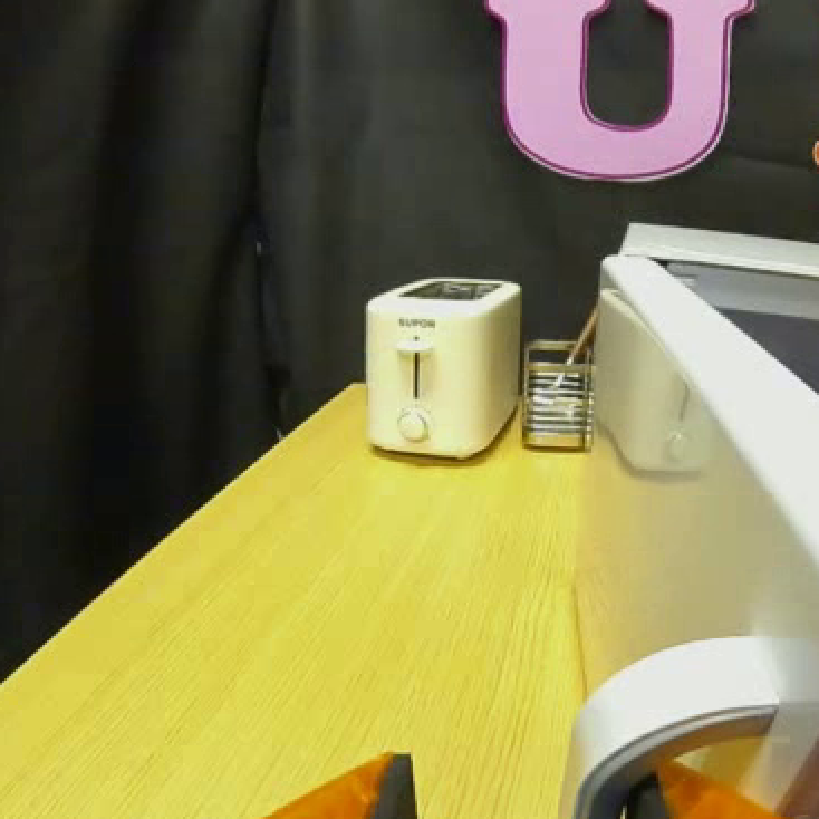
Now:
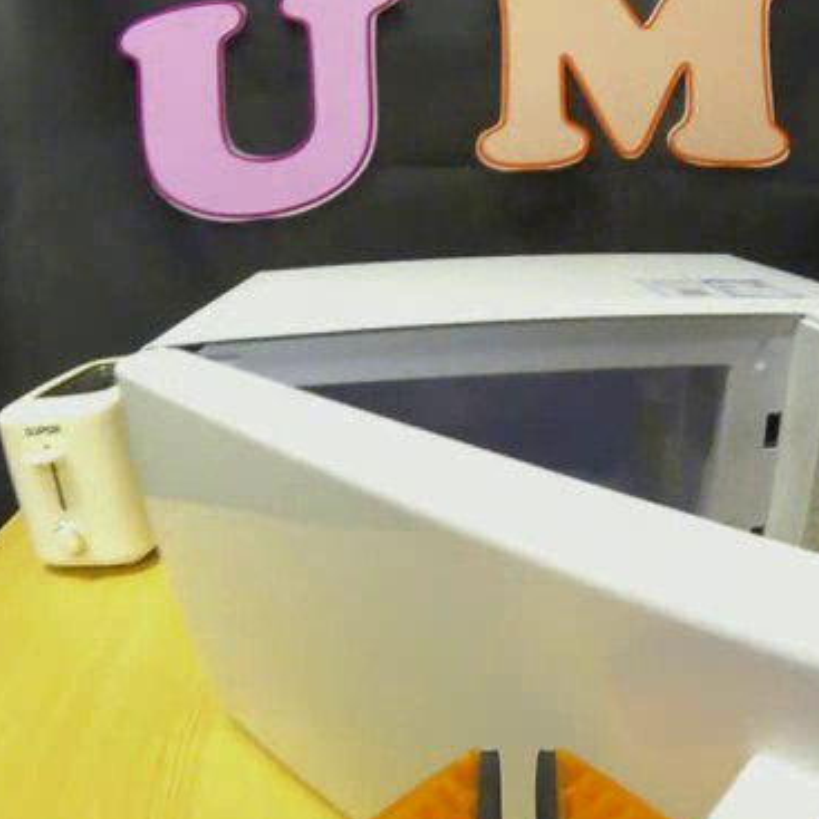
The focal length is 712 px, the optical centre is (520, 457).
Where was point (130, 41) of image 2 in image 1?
[496, 1]
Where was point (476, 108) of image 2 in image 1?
[812, 116]
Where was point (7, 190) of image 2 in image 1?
[363, 116]
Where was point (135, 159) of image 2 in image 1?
[492, 108]
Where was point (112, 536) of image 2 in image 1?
[454, 429]
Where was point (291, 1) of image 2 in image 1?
out of view
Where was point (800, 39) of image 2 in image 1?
out of view
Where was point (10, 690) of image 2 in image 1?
[344, 549]
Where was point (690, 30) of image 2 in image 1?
out of view
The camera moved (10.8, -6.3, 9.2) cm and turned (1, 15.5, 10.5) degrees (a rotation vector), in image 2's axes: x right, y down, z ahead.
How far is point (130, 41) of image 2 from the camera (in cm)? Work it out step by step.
In image 1: (496, 1)
Lens distortion: too large to triangulate
Estimated depth ≈ 58.6 cm
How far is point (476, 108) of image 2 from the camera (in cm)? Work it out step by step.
In image 1: (812, 116)
Lens distortion: too large to triangulate
Estimated depth ≈ 66.5 cm
